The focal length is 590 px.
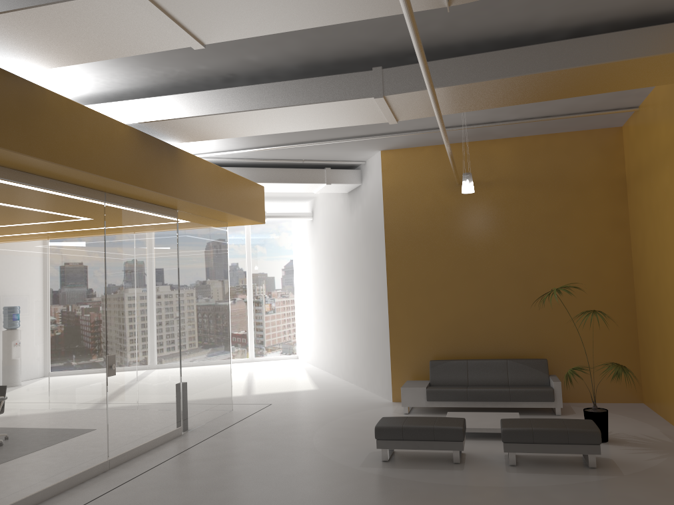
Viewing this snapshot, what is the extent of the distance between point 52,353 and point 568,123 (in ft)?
26.3

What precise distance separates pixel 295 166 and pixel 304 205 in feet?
16.9

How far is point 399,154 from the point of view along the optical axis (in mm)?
10616

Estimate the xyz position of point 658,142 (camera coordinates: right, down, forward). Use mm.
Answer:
(4252, -1454, 7807)

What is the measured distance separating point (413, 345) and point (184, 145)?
5192 millimetres

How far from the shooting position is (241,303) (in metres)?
17.8

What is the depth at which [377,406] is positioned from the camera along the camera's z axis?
10086mm

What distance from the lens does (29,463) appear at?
576 cm

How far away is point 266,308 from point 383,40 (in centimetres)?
1288

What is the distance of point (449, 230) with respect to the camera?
10322 millimetres

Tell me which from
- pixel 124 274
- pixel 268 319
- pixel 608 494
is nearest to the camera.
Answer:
pixel 608 494

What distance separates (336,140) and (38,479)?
6379 mm

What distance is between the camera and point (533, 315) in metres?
9.90

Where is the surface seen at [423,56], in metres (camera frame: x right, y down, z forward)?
(0.68, -1.53, 4.63)

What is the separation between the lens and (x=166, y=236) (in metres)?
8.46

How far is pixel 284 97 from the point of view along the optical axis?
21.4ft

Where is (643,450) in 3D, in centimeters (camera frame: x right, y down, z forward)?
(352, 228, 677)

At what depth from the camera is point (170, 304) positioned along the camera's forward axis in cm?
846

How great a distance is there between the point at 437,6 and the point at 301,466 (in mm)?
4980

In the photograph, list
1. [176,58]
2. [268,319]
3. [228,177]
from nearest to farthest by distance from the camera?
[176,58] < [228,177] < [268,319]

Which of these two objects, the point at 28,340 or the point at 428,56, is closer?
the point at 28,340

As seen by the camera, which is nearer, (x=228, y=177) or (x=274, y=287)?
(x=228, y=177)

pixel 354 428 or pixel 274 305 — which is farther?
pixel 274 305
